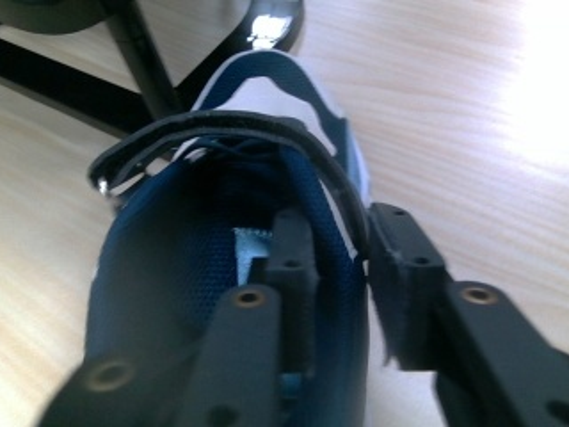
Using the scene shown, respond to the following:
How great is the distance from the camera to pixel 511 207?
19.2cm

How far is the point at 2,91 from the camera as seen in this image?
27.6cm

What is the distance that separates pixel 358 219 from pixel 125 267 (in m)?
0.067

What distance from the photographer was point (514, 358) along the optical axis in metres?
0.053

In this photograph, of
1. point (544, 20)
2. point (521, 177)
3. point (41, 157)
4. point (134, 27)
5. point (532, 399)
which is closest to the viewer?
point (532, 399)

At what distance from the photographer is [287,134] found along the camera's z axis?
0.345ft

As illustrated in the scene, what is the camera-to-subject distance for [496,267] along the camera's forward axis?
0.177 meters

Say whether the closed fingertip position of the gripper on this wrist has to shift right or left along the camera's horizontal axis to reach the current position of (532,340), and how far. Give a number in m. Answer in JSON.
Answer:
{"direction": "right", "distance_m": 0.023}

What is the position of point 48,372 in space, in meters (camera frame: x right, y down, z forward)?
(-0.101, 0.069, 0.171)

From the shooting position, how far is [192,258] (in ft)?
0.387

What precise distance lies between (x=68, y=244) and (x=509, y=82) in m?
0.275

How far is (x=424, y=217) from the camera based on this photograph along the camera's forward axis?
19.4 centimetres

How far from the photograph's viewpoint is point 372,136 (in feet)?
0.737

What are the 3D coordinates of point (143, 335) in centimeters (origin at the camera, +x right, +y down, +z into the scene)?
(-3.6, 3.2, 10.2)

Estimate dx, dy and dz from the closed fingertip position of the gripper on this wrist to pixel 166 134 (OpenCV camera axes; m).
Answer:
(-0.048, -0.029, 0.000)

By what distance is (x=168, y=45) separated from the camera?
0.938ft

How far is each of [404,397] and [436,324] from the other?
10.0cm

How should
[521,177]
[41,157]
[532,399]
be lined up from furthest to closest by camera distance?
[41,157]
[521,177]
[532,399]

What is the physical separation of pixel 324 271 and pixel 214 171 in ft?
0.187

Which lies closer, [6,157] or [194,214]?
[194,214]

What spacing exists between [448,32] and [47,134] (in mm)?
277

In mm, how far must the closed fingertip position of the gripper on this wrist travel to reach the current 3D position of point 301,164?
23

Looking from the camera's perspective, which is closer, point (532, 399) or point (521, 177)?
point (532, 399)

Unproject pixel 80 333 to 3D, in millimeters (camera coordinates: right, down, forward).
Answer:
(-92, 54, 180)

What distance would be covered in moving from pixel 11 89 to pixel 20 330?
18.0 cm

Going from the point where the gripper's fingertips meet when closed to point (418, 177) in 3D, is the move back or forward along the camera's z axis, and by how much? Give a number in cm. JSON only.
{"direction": "forward", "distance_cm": 9.5}

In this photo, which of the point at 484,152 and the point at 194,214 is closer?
the point at 194,214
